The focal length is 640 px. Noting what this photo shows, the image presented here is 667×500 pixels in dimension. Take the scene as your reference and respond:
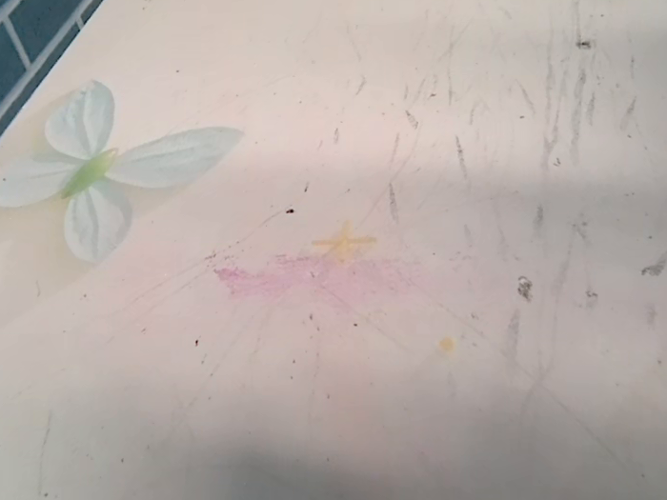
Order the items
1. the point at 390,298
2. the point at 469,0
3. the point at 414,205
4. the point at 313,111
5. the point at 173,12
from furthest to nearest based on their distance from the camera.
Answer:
the point at 173,12 → the point at 469,0 → the point at 313,111 → the point at 414,205 → the point at 390,298

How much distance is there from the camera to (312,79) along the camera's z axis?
301 millimetres

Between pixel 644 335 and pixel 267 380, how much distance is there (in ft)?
0.389

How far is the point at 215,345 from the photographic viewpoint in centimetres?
22.1

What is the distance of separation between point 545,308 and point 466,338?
0.092 feet

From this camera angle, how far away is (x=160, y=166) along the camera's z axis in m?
0.279

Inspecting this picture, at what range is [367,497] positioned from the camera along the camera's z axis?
0.610ft

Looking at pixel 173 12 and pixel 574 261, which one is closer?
pixel 574 261

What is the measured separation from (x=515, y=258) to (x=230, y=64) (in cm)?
17.2

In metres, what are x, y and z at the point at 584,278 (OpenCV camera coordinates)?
(0.083, 0.008, 0.220)

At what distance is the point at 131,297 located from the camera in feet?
0.777

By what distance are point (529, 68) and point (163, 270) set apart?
0.180m

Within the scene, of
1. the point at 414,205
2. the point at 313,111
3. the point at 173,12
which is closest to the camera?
the point at 414,205

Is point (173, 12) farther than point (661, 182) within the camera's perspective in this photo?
Yes

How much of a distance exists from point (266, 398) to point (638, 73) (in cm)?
20.2

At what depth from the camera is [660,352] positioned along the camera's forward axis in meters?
0.202

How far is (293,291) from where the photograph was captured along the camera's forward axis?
0.755 ft

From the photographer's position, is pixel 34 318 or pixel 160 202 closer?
pixel 34 318

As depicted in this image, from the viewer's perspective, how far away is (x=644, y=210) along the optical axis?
234 millimetres

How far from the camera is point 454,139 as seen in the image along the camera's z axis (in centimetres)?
26.6

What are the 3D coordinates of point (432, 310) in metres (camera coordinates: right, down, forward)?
(0.032, 0.019, 0.219)

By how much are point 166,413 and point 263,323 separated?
0.042 metres

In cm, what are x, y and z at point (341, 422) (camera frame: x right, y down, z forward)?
(0.2, 4.8, 19.9)
